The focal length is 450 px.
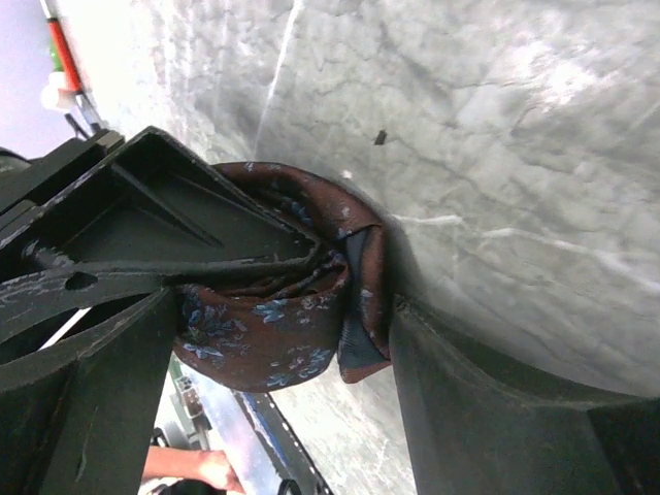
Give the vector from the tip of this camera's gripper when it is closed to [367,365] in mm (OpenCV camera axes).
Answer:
(30, 23, 10)

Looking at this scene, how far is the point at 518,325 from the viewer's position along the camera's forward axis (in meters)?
0.113

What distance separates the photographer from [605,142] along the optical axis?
8.1 centimetres

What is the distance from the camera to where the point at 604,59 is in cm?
7.6

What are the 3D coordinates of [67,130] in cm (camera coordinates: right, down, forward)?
(-50.1, -22.4, 81.2)

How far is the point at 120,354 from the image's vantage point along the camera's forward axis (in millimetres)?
100

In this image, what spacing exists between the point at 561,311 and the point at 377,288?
0.053m

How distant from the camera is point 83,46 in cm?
52.1

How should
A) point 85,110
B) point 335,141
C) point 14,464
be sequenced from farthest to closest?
point 85,110 → point 335,141 → point 14,464

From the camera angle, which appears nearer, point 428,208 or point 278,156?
point 428,208

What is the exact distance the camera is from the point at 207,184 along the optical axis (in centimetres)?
16.6

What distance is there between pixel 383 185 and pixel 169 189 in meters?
0.083

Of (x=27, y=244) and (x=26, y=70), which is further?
(x=26, y=70)

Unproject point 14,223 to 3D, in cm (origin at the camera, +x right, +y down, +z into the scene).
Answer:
(-9.9, -0.8, 13.3)

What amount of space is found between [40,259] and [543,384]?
0.463 feet

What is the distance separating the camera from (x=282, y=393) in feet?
1.078

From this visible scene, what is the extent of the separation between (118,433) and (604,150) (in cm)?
11.5

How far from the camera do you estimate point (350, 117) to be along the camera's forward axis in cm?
13.7

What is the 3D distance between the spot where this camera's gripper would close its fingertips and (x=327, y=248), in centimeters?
2.4

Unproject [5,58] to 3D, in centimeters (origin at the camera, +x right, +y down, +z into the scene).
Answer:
(-53.2, -31.1, 68.7)

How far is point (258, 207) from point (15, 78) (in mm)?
798

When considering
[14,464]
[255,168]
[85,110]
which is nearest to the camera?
[14,464]

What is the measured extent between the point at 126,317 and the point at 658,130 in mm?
118

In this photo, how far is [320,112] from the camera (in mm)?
150

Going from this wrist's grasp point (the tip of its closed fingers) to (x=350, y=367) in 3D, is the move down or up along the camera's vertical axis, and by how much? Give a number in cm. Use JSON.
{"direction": "down", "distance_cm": 2.6}

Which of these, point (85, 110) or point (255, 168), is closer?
point (255, 168)

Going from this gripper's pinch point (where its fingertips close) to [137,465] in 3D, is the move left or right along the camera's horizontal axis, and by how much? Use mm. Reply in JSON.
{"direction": "left", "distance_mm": 33}
